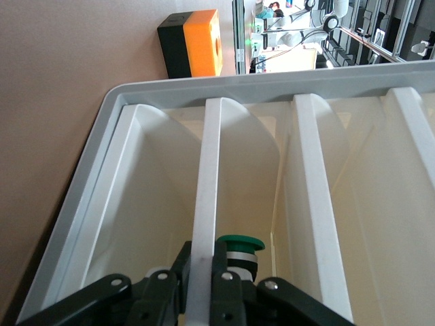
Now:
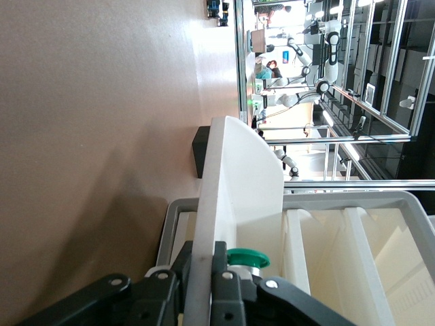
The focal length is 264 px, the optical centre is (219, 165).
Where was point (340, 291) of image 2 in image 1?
[367, 222]
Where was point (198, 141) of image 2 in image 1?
[167, 26]
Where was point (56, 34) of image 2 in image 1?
out of view
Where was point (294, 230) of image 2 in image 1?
[306, 122]
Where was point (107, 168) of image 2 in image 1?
out of view
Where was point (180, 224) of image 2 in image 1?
[122, 120]
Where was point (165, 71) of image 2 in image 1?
out of view
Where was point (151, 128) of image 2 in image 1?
out of view
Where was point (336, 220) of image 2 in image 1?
[370, 116]
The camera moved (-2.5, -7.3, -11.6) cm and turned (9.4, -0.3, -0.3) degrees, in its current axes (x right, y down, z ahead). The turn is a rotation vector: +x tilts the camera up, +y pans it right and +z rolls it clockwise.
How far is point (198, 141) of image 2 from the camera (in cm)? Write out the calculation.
In image 1: (167, 26)
Lens distortion: small
With the camera's turn undone = (167, 26) rotated by (-9.4, 0.3, 0.3) degrees = (172, 77)
Shift in y = 77 − 141 = -64 px
Pixels from centre = 77 − 165 = -88 px
Depth = (focal length × move down − pixels from centre × move ahead) ÷ shift = (264 × (-7.3) − (-88) × (-11.6)) ÷ (-64) = (-1927.2 − 1020.8) ÷ (-64) = -2948 ÷ (-64) = 46.1 cm
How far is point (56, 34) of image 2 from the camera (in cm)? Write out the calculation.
In image 1: out of view, so can't triangulate
Estimated depth ≈ 15.5 cm
